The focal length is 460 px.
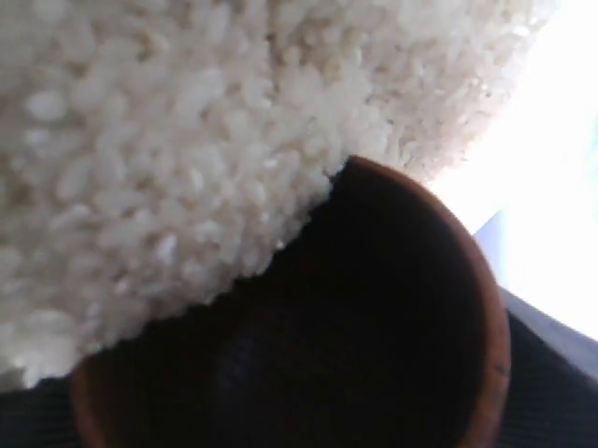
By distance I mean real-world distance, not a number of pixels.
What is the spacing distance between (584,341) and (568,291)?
1.938 ft

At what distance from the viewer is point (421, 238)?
0.337 ft

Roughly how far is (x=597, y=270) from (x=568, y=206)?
0.085 metres

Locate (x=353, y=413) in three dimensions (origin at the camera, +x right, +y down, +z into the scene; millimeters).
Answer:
(14, 53, 118)

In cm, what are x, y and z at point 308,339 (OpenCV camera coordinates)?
(0.3, 3.7, 12.7)

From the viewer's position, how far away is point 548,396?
7.2 cm

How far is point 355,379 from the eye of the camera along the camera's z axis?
0.402ft

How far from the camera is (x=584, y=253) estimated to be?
0.587m

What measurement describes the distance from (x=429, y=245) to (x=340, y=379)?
0.046 meters

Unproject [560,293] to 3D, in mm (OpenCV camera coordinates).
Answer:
(331, 112, 587)

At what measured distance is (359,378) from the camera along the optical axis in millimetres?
123

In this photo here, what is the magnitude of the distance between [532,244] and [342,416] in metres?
0.572

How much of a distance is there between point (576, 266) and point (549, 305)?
6.0 centimetres

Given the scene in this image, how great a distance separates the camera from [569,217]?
59.8 cm

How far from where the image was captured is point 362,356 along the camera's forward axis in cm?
12.6

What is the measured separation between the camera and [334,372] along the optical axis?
12.3 cm

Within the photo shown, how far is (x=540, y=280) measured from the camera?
0.597 m
